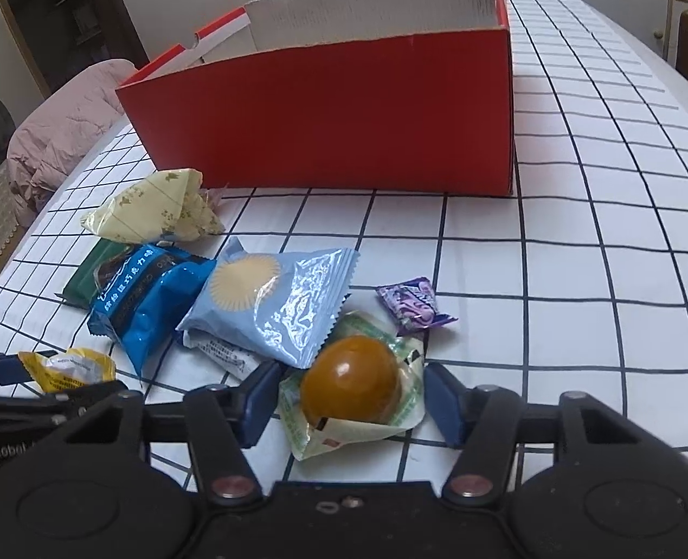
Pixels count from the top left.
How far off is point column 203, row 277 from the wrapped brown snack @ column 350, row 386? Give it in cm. around 12.5 centimeters
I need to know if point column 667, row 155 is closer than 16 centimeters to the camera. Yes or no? no
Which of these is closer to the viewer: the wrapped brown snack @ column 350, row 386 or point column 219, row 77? the wrapped brown snack @ column 350, row 386
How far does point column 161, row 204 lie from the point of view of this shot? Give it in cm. around 22.6 centimeters
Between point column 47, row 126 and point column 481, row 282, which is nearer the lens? point column 481, row 282
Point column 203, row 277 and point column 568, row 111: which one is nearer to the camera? point column 203, row 277
